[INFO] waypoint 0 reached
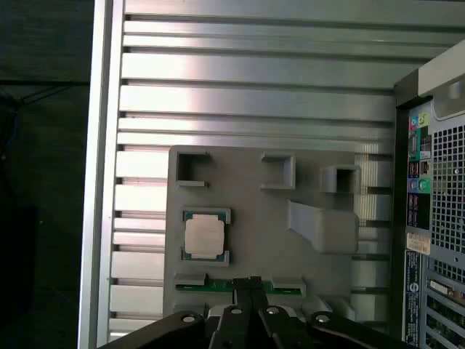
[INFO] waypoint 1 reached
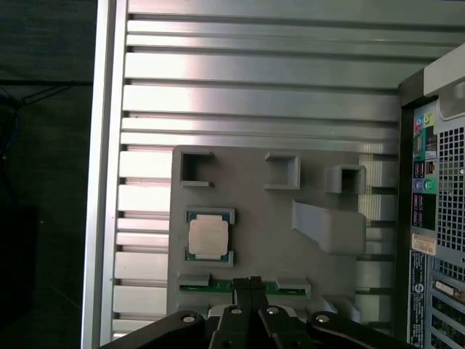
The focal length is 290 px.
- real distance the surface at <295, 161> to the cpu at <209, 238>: 12.5 cm
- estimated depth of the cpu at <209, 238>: 31.9 cm
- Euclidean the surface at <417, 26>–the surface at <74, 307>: 138.1 cm
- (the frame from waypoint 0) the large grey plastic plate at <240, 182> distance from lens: 33.7 cm
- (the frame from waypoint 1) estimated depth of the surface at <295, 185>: 29.9 cm
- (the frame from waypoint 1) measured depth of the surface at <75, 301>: 115.8 cm
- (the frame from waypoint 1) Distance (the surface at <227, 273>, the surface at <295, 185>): 12.9 cm
